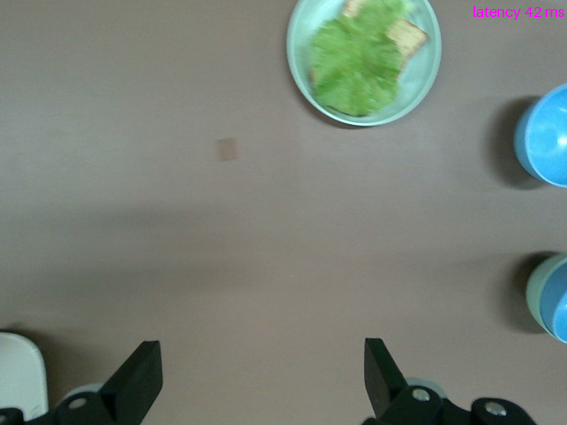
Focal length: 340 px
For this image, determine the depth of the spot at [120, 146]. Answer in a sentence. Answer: I'd estimate 0.46m.
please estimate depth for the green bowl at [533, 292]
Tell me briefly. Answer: Around 0.49m.
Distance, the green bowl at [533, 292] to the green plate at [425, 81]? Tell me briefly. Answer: Best guess: 0.34m.
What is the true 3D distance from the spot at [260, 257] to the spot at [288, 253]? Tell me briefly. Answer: approx 0.04m
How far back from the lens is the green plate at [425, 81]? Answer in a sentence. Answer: I'd say 0.45m.
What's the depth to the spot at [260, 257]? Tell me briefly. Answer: 0.49m from the camera.
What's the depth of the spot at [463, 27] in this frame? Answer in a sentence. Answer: The spot at [463, 27] sits about 0.47m away.
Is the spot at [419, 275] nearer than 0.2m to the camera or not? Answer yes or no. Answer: no
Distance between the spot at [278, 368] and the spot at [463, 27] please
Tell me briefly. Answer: Around 0.56m.
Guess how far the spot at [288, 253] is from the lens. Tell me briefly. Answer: About 0.50m.
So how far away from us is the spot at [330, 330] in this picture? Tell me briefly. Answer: Estimated at 0.52m.
